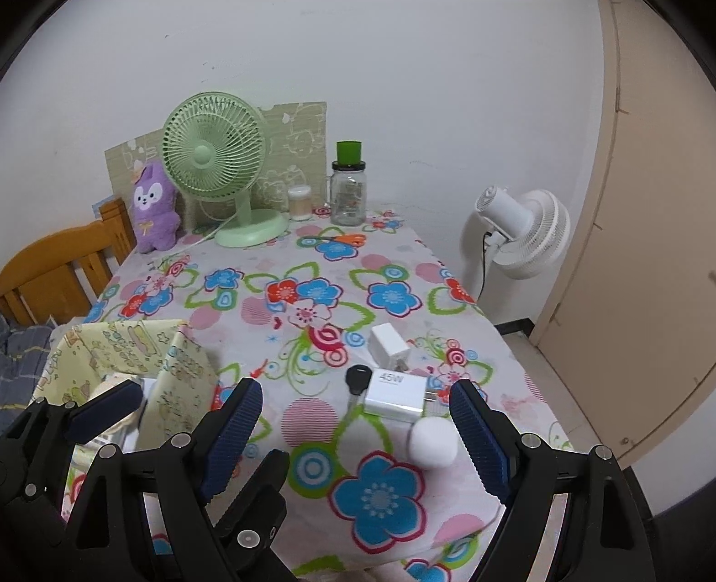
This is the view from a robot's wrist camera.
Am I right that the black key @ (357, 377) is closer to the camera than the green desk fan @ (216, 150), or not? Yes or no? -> Yes
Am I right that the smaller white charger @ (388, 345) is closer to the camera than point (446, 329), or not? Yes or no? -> Yes
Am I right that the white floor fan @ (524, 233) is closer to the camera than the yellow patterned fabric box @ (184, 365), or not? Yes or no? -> No
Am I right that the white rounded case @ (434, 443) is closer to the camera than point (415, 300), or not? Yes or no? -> Yes
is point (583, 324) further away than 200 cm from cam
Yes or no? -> No
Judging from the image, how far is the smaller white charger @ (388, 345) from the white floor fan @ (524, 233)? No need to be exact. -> 60 cm
